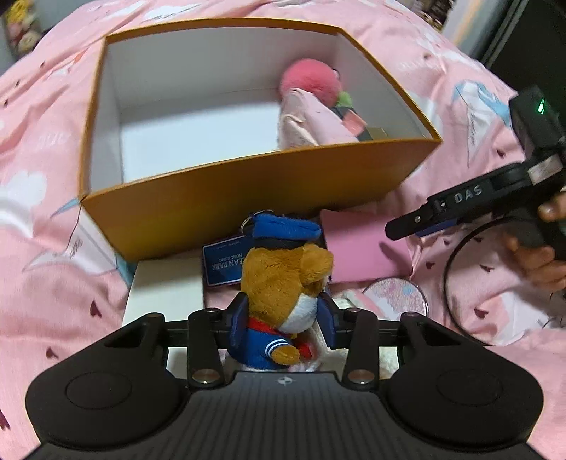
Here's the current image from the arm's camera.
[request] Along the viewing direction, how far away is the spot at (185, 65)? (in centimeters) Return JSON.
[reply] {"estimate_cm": 25.4}
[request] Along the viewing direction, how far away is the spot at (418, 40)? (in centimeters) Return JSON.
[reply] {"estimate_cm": 37.6}
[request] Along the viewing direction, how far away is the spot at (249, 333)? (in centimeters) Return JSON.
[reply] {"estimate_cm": 15.6}
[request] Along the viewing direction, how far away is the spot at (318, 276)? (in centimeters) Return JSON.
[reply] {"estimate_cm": 15.7}
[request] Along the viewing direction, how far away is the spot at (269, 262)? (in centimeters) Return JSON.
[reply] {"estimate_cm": 16.4}
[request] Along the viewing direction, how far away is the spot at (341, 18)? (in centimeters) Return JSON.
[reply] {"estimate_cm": 36.5}
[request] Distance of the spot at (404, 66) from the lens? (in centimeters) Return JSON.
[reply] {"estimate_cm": 29.3}
